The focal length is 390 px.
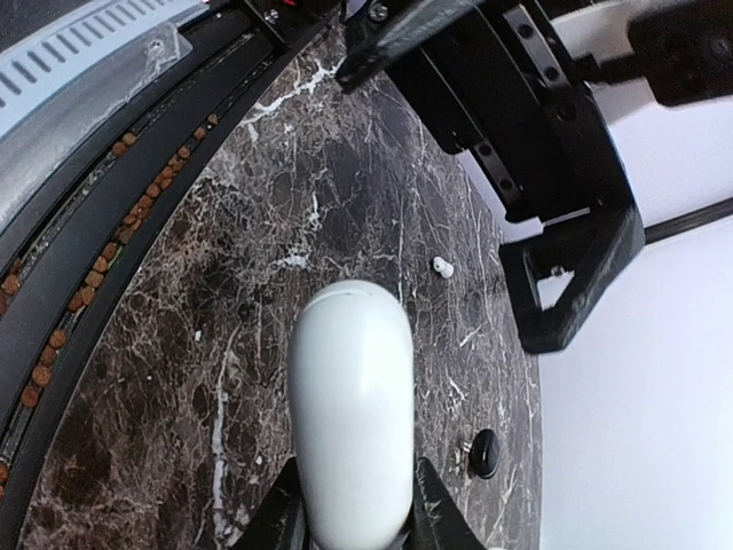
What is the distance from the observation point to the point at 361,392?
6.3cm

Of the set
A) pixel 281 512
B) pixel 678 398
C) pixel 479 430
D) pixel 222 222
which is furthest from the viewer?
pixel 678 398

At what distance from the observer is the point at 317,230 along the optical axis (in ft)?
0.912

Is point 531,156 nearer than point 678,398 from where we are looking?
Yes

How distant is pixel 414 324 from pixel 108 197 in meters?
0.270

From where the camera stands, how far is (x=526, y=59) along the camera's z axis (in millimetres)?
130

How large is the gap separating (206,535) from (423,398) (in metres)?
0.224

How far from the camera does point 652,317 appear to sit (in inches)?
25.19

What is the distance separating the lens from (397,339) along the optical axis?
0.224ft

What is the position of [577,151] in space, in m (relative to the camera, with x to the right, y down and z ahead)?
(0.088, -0.049, 0.133)

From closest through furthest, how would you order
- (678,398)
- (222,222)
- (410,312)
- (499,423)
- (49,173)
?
1. (49,173)
2. (222,222)
3. (410,312)
4. (499,423)
5. (678,398)

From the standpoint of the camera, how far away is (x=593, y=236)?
139 millimetres

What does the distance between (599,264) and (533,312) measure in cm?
3.0

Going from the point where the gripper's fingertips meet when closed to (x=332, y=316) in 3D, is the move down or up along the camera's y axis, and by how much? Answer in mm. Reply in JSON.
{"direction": "up", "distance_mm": 45}

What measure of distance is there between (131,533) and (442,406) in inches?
11.55

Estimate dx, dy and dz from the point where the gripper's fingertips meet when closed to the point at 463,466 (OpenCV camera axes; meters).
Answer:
(0.109, 0.141, 0.262)

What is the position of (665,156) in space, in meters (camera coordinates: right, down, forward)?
(0.619, -0.238, 0.589)

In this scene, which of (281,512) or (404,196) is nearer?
(281,512)

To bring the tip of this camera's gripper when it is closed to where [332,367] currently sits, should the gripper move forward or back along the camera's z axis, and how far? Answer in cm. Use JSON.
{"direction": "back", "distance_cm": 3.0}

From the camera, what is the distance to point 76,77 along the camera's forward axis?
0.478ft

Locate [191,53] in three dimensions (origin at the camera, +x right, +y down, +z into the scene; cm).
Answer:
(-10.9, -14.9, 21.8)

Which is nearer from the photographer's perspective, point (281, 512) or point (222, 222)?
point (281, 512)

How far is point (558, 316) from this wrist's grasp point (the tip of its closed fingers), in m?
0.077

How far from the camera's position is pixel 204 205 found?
0.202 m

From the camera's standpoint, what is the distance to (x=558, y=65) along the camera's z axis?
125 mm

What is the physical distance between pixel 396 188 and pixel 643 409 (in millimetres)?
608
